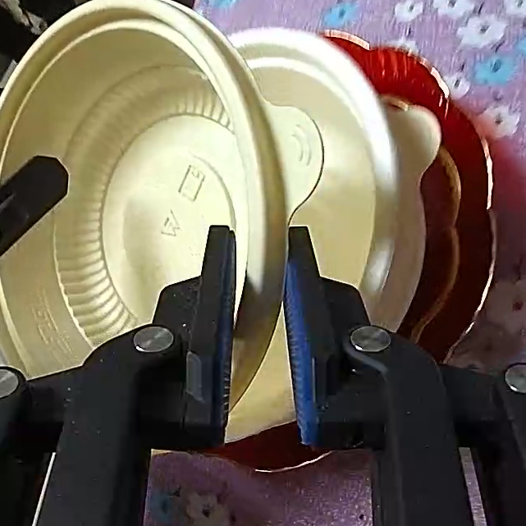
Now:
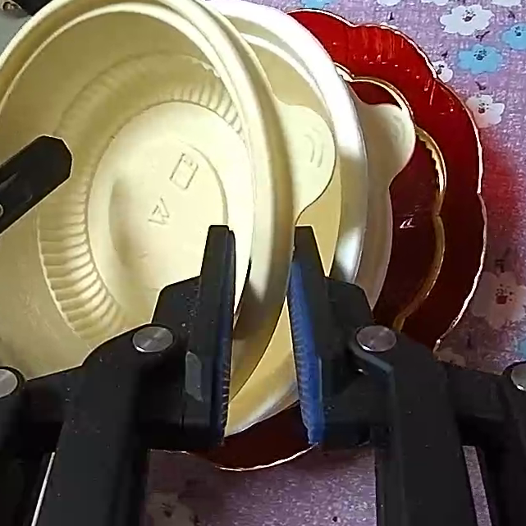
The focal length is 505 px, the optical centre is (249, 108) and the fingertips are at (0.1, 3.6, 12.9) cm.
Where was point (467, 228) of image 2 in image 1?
[479, 239]
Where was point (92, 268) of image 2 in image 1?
[108, 284]
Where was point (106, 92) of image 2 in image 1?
[113, 109]
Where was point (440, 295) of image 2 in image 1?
[454, 302]
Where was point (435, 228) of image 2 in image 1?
[451, 240]
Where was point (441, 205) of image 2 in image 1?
[456, 218]
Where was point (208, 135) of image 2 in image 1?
[213, 145]
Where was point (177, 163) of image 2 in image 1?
[185, 175]
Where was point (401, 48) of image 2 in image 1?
[416, 65]
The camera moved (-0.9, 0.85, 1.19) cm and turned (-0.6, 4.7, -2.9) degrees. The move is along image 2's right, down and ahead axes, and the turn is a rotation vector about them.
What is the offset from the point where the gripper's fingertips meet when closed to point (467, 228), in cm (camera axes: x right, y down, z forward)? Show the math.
Match in image 1: (479, 239)
Lens distortion: large, but it mostly cancels out here
With the camera's turn undone = (479, 239) rotated by (0.6, -4.7, 2.9) degrees = (424, 239)
Disparity in x = 424 − 467 = -43 px
Pixels from centre = 424 − 249 = 175 px
Depth = (focal length × move right − pixels from centre × move ahead) / disparity = (505 × (-0.9) − 175 × 1.19) / (-43) = (-454.5 − 208.25) / (-43) = -662.75 / (-43) = 15.4 cm
Right of the camera ≈ 7.3 cm
Down from the camera ≈ 4.0 cm
Offset = (right, down, depth) − fingertips = (7.3, 4.0, 15.4) − (0.1, 3.6, 12.9) = (7.2, 0.4, 2.5) cm
Would closing now pinch that exact spot? no
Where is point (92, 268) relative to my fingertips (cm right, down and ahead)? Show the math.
Match in image 1: (108, 284)
Lens distortion: too large to triangulate
Depth by eye ≈ 19.0 cm
Right of the camera ≈ -6.4 cm
Down from the camera ≈ 6.5 cm
Offset = (right, down, depth) − fingertips = (-6.4, 6.5, 19.0) − (0.1, 3.6, 12.9) = (-6.5, 2.9, 6.1) cm
Would closing now pinch that exact spot? no
